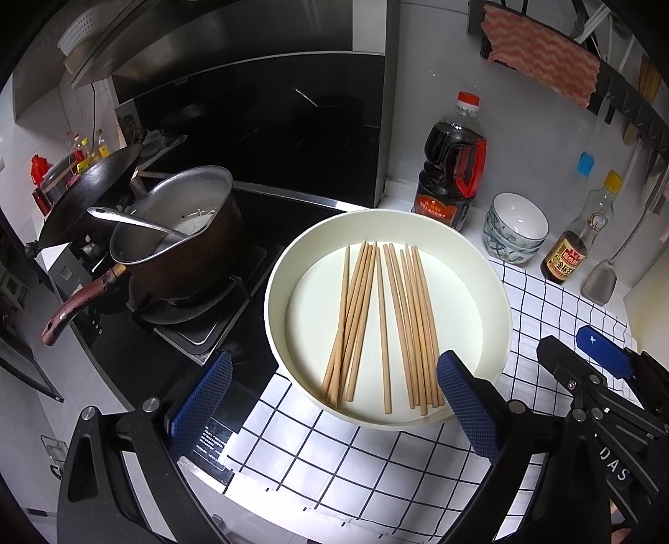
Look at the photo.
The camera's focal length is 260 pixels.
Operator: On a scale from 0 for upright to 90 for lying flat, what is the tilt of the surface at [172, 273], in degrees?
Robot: 0 degrees
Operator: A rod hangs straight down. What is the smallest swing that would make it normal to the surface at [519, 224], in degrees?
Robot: 7 degrees
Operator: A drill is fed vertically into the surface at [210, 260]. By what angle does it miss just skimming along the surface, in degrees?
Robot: 1 degree
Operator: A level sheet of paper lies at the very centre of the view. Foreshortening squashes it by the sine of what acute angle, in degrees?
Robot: 52 degrees
